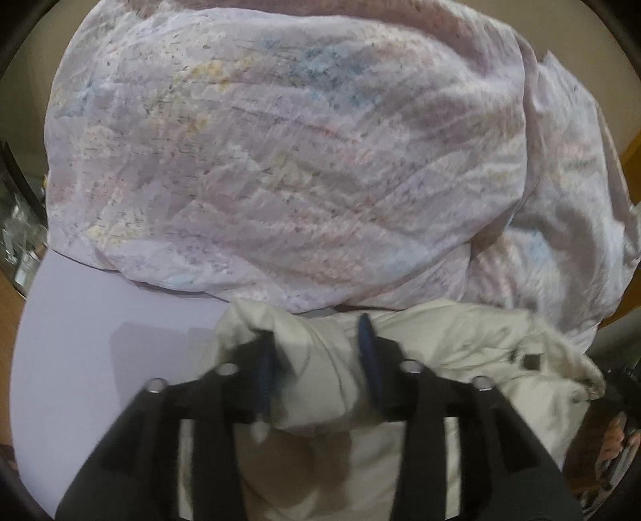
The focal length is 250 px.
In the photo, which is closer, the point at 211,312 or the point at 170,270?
the point at 170,270

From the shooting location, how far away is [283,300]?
0.231 meters

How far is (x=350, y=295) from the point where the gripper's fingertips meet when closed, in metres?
0.098

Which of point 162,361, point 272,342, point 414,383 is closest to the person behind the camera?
point 414,383

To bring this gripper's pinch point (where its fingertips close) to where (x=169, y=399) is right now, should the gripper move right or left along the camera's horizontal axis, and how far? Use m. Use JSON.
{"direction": "left", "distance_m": 0.050}

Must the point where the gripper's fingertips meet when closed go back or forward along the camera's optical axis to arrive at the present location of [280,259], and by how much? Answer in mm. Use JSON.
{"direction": "forward", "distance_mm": 72}

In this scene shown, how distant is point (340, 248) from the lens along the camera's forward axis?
195 mm

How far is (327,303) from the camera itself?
0.231 meters

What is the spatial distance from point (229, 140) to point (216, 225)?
2.85 inches

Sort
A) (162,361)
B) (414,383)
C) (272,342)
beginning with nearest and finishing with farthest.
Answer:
(414,383) < (272,342) < (162,361)

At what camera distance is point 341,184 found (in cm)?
16.3

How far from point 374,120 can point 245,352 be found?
0.150 m

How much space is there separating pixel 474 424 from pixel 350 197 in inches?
6.07

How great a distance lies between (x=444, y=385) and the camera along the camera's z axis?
0.220 feet

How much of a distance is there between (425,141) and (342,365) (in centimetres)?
15.3

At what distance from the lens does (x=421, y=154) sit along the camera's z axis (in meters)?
0.154

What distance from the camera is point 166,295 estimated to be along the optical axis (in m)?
0.228

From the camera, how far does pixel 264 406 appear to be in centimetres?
6.8

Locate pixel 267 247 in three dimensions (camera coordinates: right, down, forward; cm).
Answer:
(-4.2, -1.1, 19.6)

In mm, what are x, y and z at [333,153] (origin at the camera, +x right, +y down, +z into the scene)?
(10, -70, 149)

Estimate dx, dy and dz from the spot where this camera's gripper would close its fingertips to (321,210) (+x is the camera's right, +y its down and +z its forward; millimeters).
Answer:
(2, -71, 44)

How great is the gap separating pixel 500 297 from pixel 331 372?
243 mm

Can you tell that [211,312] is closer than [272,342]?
No

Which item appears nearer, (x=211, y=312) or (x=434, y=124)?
(x=434, y=124)

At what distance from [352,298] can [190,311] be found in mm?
167

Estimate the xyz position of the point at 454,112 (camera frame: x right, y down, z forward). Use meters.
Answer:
(0.095, -0.105, 0.130)

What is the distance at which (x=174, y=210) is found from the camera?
17.6 cm
